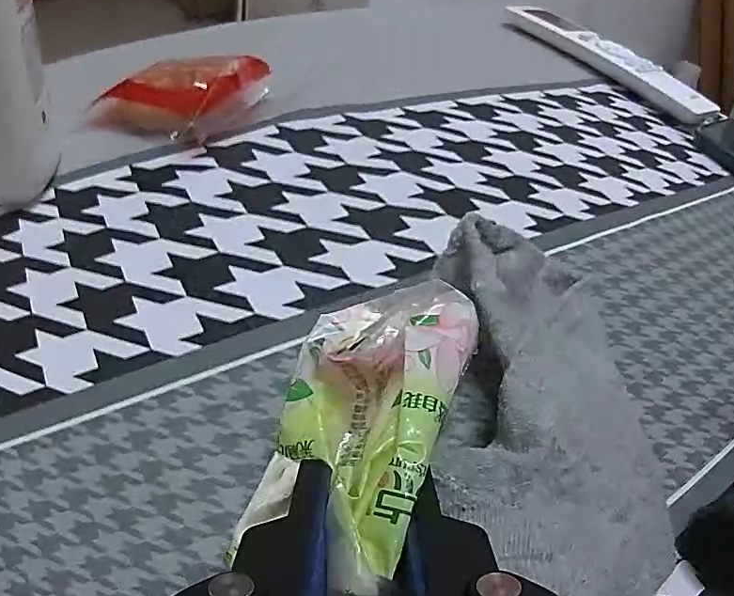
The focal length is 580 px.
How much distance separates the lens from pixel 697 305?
21.5 cm

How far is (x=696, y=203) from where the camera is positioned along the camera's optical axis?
0.905 feet

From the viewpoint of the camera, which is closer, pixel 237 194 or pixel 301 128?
pixel 237 194

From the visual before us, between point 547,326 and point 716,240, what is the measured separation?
15.3cm

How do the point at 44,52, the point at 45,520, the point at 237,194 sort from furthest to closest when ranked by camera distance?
the point at 44,52 > the point at 237,194 > the point at 45,520

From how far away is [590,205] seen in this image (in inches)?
10.08

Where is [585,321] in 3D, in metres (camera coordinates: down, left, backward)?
(0.007, -0.071, -0.179)

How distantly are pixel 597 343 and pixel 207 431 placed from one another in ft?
0.404

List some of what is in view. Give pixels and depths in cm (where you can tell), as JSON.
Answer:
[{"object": "grey sock", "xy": [555, 425]}, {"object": "red snack packet", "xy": [189, 91], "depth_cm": 25.2}, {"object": "white remote", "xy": [621, 58], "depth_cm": 37.8}]

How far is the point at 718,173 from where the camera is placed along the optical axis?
30.7 cm

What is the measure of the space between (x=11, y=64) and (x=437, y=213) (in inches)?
7.18

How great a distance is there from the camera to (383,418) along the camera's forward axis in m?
0.107

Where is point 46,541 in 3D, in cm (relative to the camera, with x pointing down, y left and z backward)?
(6.2, 8.3, -12.4)

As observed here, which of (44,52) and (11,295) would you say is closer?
(11,295)

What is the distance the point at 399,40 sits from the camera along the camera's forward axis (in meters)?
0.379

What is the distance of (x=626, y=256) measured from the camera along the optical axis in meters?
0.232

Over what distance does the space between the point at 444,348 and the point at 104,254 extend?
144mm

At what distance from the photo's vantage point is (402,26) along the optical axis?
1.327 feet
